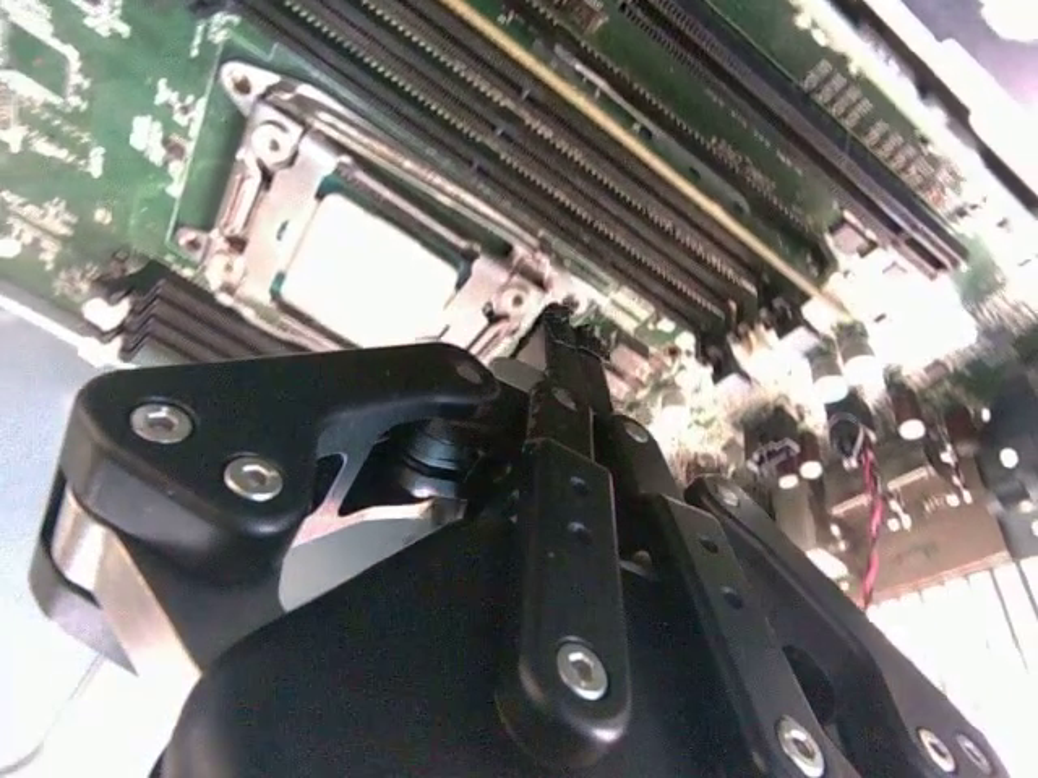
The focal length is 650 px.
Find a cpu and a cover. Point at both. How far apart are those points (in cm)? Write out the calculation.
Cpu: pixel (364, 260), depth: about 16.6 cm
Cover: pixel (299, 208), depth: about 16.0 cm
Gap in the image plane: about 1.9 cm
Depth gap = 16.6 - 16.0 = 0.6 cm
Distance = sqrt(gap in the image plane^2 + depth gap^2) = sqrt(1.9^2 + 0.6^2) = 2.0 cm
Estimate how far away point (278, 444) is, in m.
0.076
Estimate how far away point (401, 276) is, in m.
0.168
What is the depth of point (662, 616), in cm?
8.2
